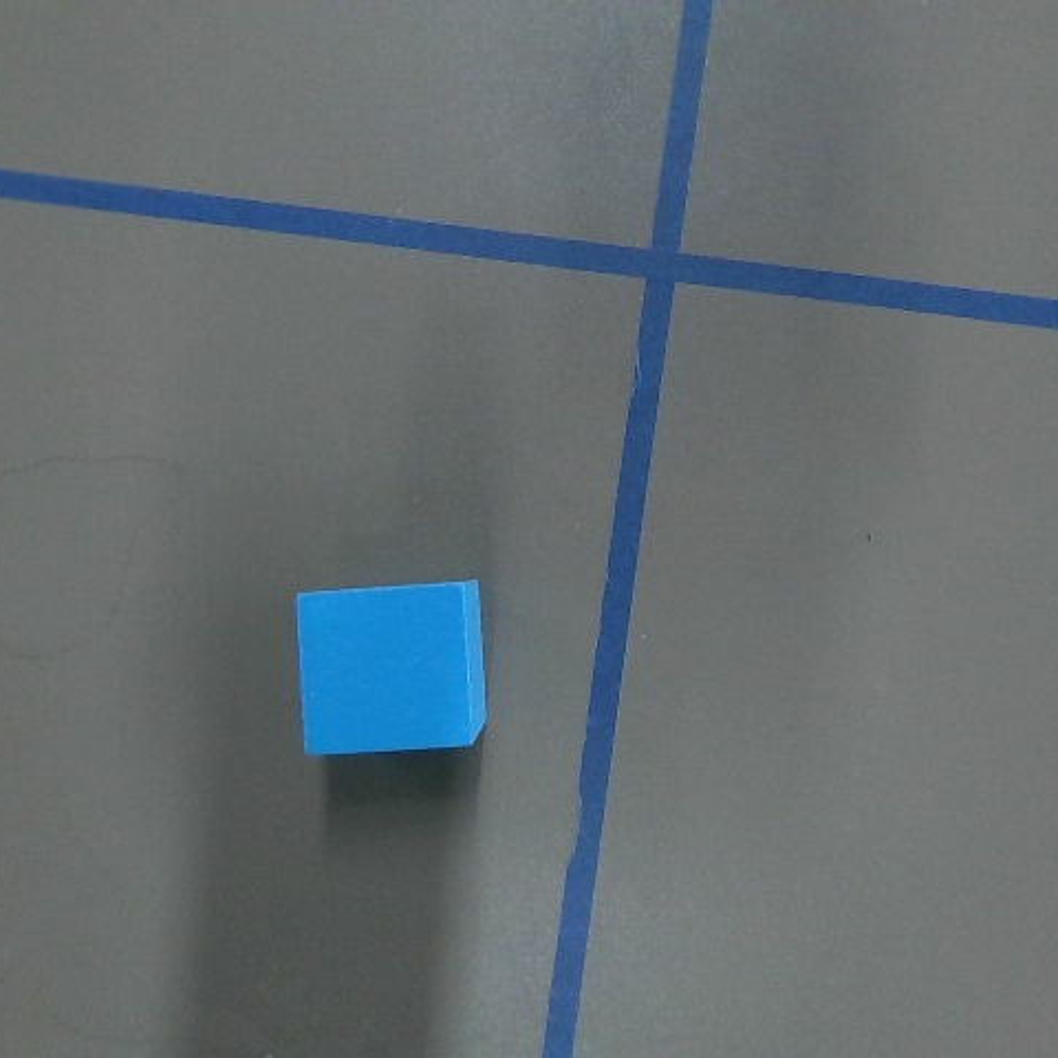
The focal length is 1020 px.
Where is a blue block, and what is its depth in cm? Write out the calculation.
Pixel: (391, 655)
Edges: (387, 586), (396, 751)
Size in pixels = √((396 − 387)² + (751 − 586)²) = 165 px
Real size ≈ 4.9 cm
Depth = focal length × real size / size in pixels = 1020 × 4.9 / 165 = 30.3 cm
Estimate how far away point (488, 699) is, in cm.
35.0
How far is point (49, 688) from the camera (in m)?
0.353
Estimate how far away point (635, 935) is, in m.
0.346
